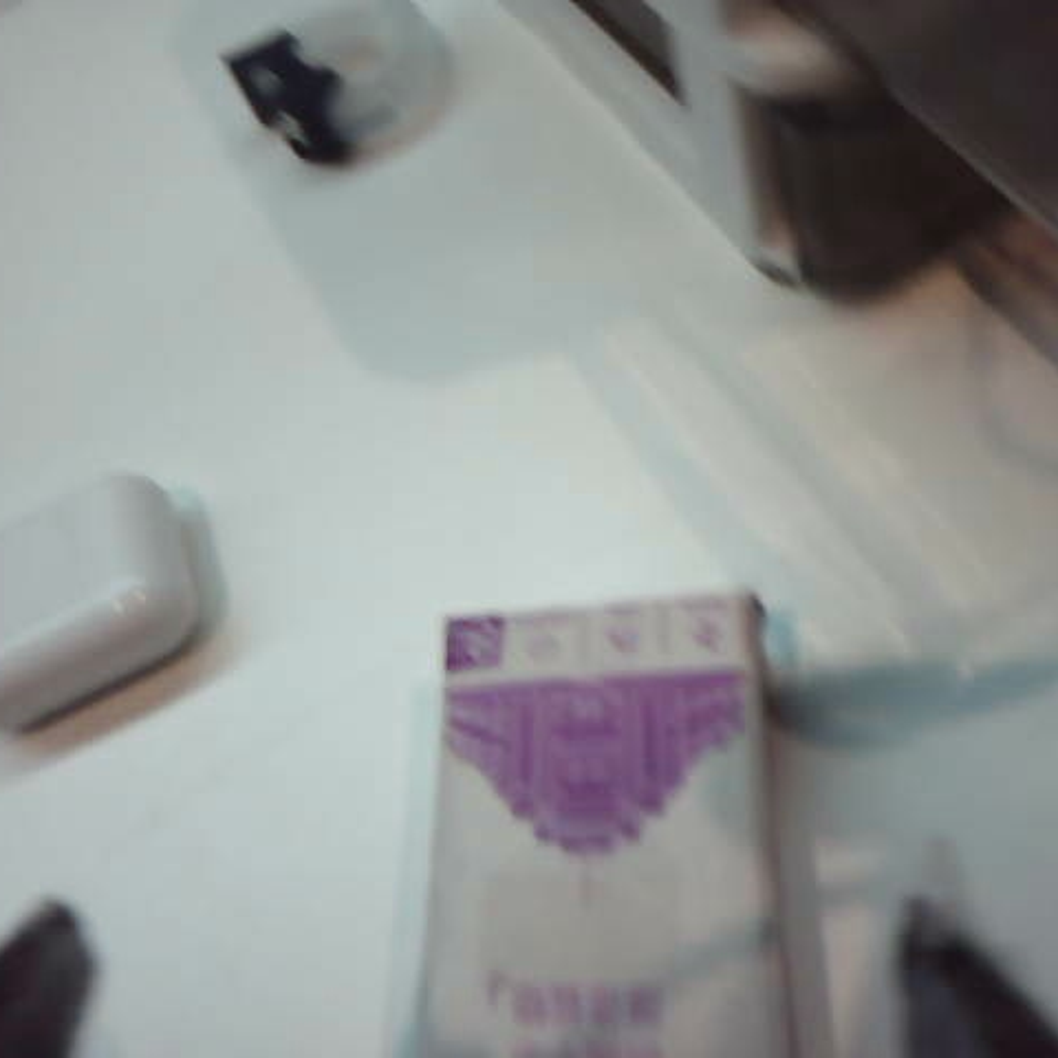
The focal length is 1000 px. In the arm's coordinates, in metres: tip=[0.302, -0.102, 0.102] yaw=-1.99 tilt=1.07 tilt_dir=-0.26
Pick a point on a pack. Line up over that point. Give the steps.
Pack: pixel (611, 862)
Going straight down, the gripper lands at: (609, 995)
Offset right in the picture ≈ 0.000 m
Offset up in the picture ≈ 0.017 m
Picture right, in the arm's axes = (cos(yaw), sin(yaw)) = (cos(-1.99), sin(-1.99)) = (-0.407, -0.913)
Picture up, in the arm's axes = (-sin(yaw), cos(yaw)) = (0.913, -0.407)
Move = offset right × picture right + offset up × picture up = 0.000 × (-0.407, -0.913) + 0.017 × (0.913, -0.407) = (0.016, -0.007) m
New position = tip + move = (0.302, -0.102) + (0.016, -0.007) = (0.318, -0.109) m
Distance to move = √(0.016² + (-0.007)²) = 0.017 m
Lined up to begin with (within 0.02 m)? 0.017 < 0.02, so yes
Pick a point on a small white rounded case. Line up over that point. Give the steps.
Small white rounded case: pixel (69, 598)
Going straight down, the gripper lands at: (609, 995)
Offset right in the picture ≈ -0.111 m
Offset up in the picture ≈ 0.073 m
Picture right, in the arm's axes = (cos(yaw), sin(yaw)) = (cos(-1.99), sin(-1.99)) = (-0.407, -0.913)
Picture up, in the arm's axes = (-sin(yaw), cos(yaw)) = (0.913, -0.407)
Move = offset right × picture right + offset up × picture up = -0.111 × (-0.407, -0.913) + 0.073 × (0.913, -0.407) = (0.112, 0.072) m
New position = tip + move = (0.302, -0.102) + (0.112, 0.072) = (0.414, -0.030) m
Distance to move = √(0.112² + 0.072²) = 0.133 m
Lined up to begin with (within 0.02 m)? 0.133 ≥ 0.02, so no
